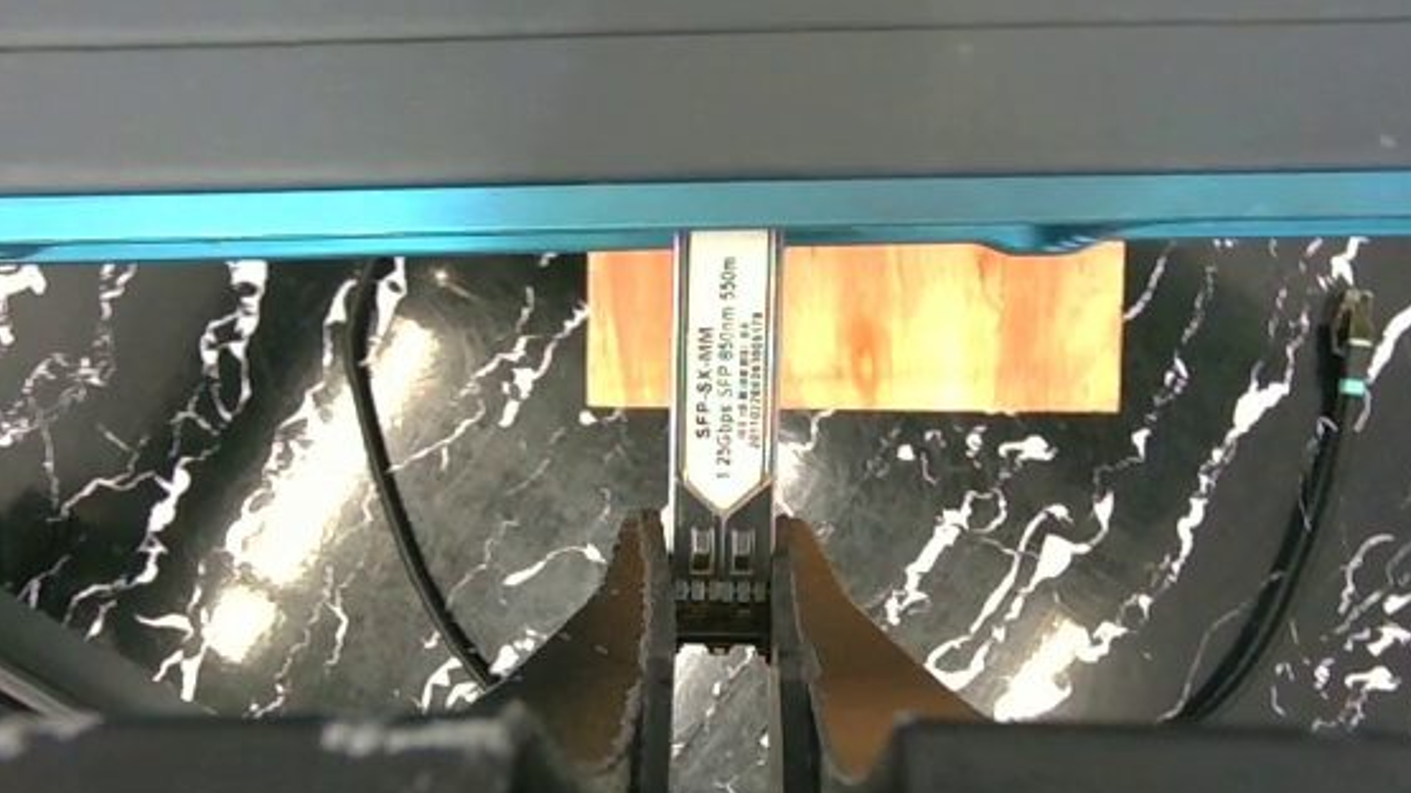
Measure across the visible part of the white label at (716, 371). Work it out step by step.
Physical span ≈ 1.1 cm
Edge pixels: (681, 370), (765, 374)
Span in the image = sqrt((765 - 681)^2 + (374 - 370)^2) = 84 px
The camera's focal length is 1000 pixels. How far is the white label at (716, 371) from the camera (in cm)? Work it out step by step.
Depth = focal length * physical span / span in the image = 1000 * 1.1 / 84 = 13.1 cm
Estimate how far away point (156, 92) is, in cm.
10.5
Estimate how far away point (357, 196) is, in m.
0.106
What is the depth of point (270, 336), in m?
0.417
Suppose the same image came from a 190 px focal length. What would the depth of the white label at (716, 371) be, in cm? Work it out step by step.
Depth = focal length * physical span / span in the image = 190 * 1.1 / 84 = 2.5 cm
